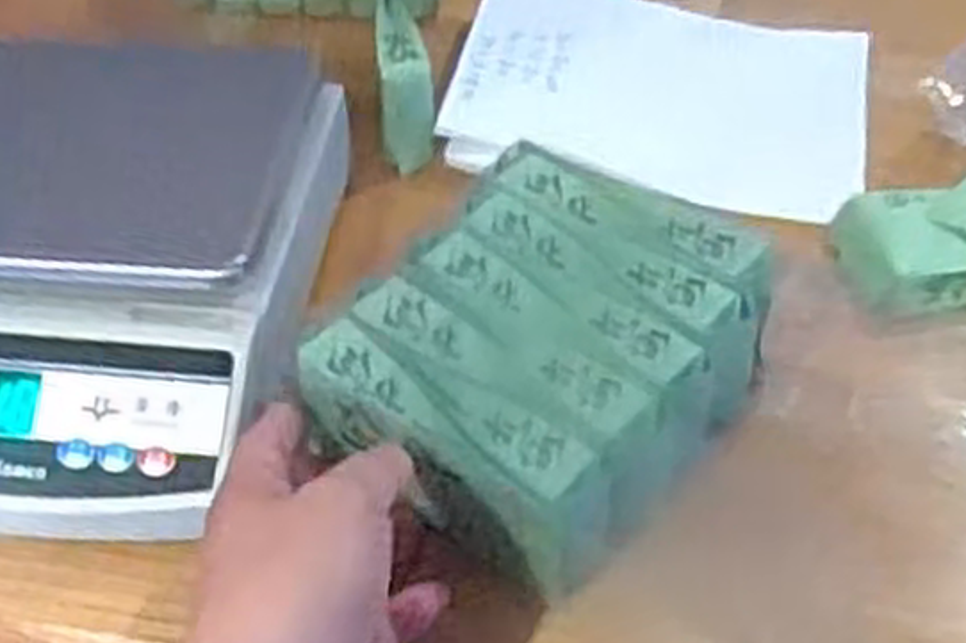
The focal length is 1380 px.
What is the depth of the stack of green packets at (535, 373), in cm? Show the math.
Edges: (718, 211), (437, 525)
Actual size ≈ 17.1 cm
Size in pixels = √((718 − 437)² + (525 − 211)²) = 421 px
Distance = focal length × actual size / size in pixels = 1380 × 17.1 / 421 = 56.1 cm
